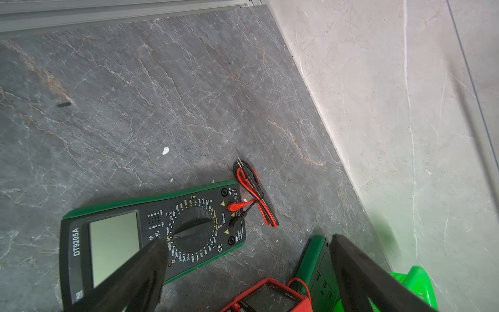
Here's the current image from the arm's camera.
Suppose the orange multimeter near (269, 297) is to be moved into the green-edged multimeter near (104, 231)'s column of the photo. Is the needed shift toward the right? no
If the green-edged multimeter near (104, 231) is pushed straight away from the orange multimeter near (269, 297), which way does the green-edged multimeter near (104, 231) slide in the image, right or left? left
